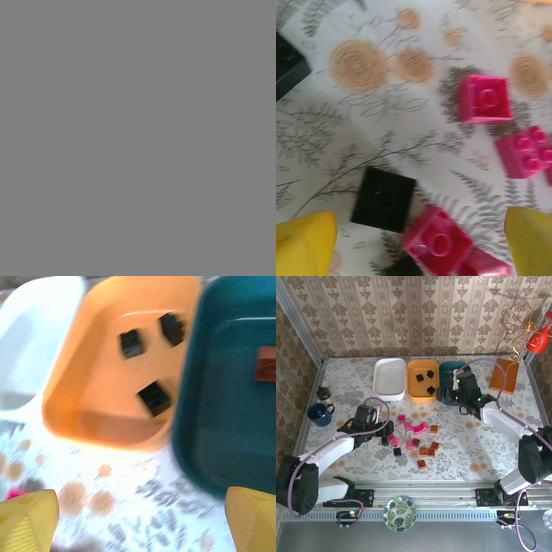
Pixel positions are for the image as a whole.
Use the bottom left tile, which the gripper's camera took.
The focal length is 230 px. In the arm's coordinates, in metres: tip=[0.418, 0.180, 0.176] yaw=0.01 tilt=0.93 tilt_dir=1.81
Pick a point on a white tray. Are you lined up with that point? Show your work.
White tray: at (5, 385)
Spot straight below the gripper: (187, 514)
Error right in the image ≈ -0.286 m
Error up in the image ≈ 0.210 m
Image right, in the arm's axes = (cos(yaw), sin(yaw)) = (cos(0.01), sin(0.01)) = (1.000, 0.010)
Image up, in the arm's axes = (-sin(yaw), cos(yaw)) = (-0.010, 1.000)
Move = error right × image right + error up × image up = -0.286 × (1.000, 0.010) + 0.210 × (-0.010, 1.000) = (-0.288, 0.207) m
Goal = tip + move = (0.418, 0.180) + (-0.288, 0.207) = (0.130, 0.387) m
Length of the move = √((-0.288)² + 0.207²) = 0.355 m
Lined up (within 0.02 m)? 0.355 ≥ 0.02, so no
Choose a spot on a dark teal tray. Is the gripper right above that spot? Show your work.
Dark teal tray: at (229, 448)
Spot straight below the gripper: (187, 514)
Error right in the image ≈ 0.052 m
Error up in the image ≈ 0.061 m
Image right, in the arm's axes = (cos(yaw), sin(yaw)) = (cos(0.01), sin(0.01)) = (1.000, 0.010)
Image up, in the arm's axes = (-sin(yaw), cos(yaw)) = (-0.010, 1.000)
Move = error right × image right + error up × image up = 0.052 × (1.000, 0.010) + 0.061 × (-0.010, 1.000) = (0.051, 0.062) m
Goal = tip + move = (0.418, 0.180) + (0.051, 0.062) = (0.469, 0.242) m
Length of the move = √(0.051² + 0.062²) = 0.080 m
Lined up (within 0.02 m)? 0.080 ≥ 0.02, so no
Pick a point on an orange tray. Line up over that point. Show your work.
Orange tray: at (85, 408)
Spot straight below the gripper: (187, 514)
Error right in the image ≈ -0.125 m
Error up in the image ≈ 0.139 m
Image right, in the arm's axes = (cos(yaw), sin(yaw)) = (cos(0.01), sin(0.01)) = (1.000, 0.010)
Image up, in the arm's axes = (-sin(yaw), cos(yaw)) = (-0.010, 1.000)
Move = error right × image right + error up × image up = -0.125 × (1.000, 0.010) + 0.139 × (-0.010, 1.000) = (-0.126, 0.138) m
Goal = tip + move = (0.418, 0.180) + (-0.126, 0.138) = (0.292, 0.318) m
Length of the move = √((-0.126)² + 0.138²) = 0.187 m
Lined up before moving (within 0.02 m)? 0.187 ≥ 0.02, so no
